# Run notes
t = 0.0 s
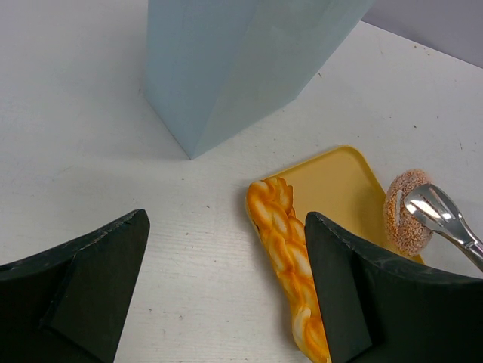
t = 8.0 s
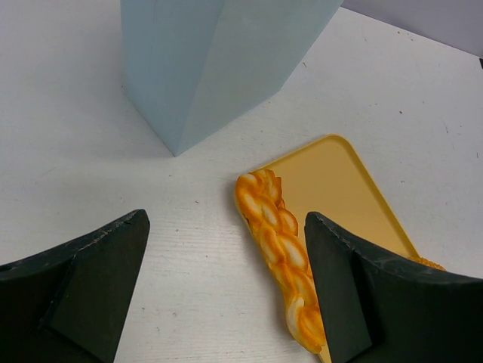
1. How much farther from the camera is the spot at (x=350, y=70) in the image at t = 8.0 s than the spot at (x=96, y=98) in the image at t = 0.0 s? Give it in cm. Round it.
16 cm
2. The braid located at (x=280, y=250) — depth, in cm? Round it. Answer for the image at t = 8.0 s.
35 cm
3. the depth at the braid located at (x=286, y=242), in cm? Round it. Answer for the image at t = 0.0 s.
36 cm
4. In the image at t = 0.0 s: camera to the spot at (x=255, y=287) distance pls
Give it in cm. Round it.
36 cm
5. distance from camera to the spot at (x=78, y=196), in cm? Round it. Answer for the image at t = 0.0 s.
34 cm
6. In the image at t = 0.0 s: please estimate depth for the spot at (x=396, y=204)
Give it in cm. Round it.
38 cm
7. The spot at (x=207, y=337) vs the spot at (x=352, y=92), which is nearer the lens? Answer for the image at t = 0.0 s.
The spot at (x=207, y=337)
